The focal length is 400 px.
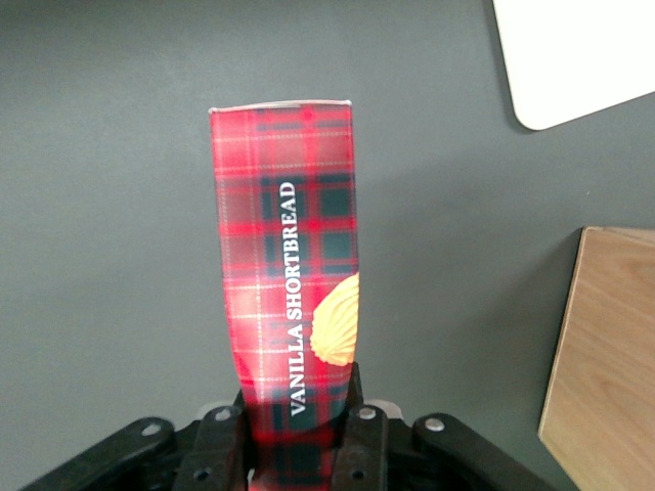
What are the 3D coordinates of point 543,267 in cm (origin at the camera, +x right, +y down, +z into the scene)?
(31.1, 2.4, 57.6)

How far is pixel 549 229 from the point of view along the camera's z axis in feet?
1.840

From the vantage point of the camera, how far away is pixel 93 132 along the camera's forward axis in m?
0.491

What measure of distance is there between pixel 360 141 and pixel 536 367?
0.446 metres

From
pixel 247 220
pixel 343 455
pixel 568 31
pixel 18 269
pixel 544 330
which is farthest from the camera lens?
pixel 544 330

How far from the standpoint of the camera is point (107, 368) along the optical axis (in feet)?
1.889

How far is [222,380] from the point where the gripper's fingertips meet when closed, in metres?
0.475

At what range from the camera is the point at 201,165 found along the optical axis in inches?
20.04

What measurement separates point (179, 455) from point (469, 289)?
533 millimetres

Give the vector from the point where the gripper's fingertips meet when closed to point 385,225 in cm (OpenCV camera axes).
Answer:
(8.7, -8.7, 38.1)

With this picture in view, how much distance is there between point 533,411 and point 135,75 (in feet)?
2.486

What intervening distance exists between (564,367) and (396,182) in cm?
37.7

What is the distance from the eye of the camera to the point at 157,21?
0.463m

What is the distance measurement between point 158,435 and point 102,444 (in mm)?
13

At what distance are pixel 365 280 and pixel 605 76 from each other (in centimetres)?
40.7

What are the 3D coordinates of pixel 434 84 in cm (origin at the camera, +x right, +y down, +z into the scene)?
(13.1, -21.1, 49.9)

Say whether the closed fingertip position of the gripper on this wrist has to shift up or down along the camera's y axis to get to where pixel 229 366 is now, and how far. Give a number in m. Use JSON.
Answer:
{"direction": "down", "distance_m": 0.119}

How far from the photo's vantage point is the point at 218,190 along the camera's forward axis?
11.3 cm

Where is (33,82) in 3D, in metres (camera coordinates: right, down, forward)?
(-0.355, -0.201, 0.472)

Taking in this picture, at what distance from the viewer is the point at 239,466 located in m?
0.107

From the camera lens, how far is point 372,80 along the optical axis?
494 millimetres

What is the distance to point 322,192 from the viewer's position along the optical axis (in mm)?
112

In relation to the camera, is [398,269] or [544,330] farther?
[544,330]

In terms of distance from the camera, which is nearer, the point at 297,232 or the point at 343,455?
the point at 343,455

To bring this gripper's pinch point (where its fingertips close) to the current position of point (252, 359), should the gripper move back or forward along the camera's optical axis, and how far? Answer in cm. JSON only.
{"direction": "back", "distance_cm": 4.4}

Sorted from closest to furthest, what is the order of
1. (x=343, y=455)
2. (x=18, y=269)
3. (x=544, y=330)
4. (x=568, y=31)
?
(x=343, y=455) < (x=568, y=31) < (x=18, y=269) < (x=544, y=330)

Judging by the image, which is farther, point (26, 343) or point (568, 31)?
point (26, 343)
